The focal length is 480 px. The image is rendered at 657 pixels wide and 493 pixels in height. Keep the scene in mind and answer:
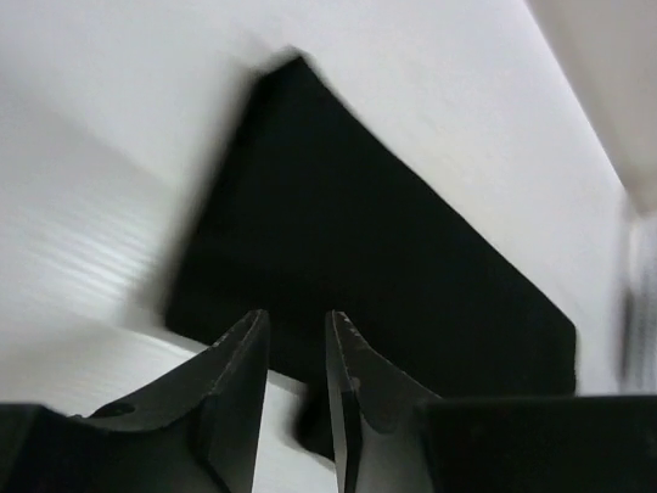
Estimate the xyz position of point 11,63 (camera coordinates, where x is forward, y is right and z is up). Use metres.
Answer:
(0.167, -0.114, 0.066)

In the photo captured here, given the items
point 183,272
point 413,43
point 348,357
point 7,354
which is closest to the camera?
point 348,357

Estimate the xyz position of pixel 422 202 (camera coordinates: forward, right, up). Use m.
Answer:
(0.333, 0.065, 0.030)

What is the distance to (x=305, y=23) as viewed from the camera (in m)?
0.28

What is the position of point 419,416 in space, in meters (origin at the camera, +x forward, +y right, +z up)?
(0.038, 0.007, -0.014)

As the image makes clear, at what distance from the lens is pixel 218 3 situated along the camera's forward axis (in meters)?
0.23

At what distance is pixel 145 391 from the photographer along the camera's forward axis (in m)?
0.08

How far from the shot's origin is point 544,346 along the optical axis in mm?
452

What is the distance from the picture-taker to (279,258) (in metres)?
0.24

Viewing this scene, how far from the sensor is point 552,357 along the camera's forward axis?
463 millimetres

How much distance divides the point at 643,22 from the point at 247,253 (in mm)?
522

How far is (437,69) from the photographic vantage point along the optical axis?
369 millimetres

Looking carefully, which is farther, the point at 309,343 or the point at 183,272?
the point at 309,343

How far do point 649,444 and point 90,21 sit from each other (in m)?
0.22

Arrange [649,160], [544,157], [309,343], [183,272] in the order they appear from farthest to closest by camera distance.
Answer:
[649,160] → [544,157] → [309,343] → [183,272]

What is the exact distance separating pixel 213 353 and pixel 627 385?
0.68 meters

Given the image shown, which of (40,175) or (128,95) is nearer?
(40,175)

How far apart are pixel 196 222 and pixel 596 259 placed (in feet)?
1.78

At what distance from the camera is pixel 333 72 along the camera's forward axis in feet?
0.94

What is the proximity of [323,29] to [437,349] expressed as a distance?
0.22 m

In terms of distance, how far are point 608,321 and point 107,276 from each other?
2.025ft

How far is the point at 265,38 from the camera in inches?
9.94

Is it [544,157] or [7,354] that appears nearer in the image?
[7,354]
